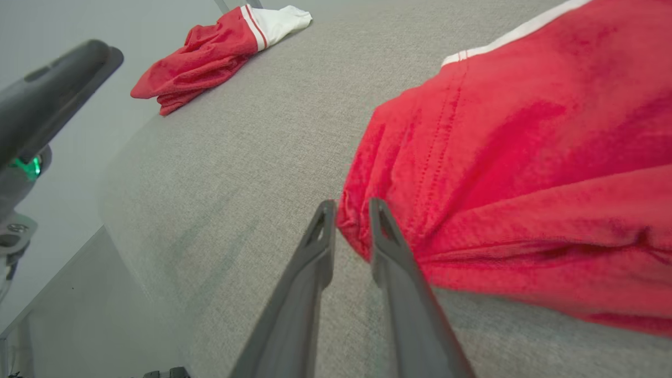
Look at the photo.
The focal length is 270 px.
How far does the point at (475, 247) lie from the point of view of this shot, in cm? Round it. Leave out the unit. 9
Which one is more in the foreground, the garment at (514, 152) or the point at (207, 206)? garment at (514, 152)
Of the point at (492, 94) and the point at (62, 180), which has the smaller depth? point at (492, 94)
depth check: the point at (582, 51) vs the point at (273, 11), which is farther point at (273, 11)
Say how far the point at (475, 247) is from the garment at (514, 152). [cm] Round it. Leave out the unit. 4
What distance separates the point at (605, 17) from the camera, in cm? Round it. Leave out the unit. 11
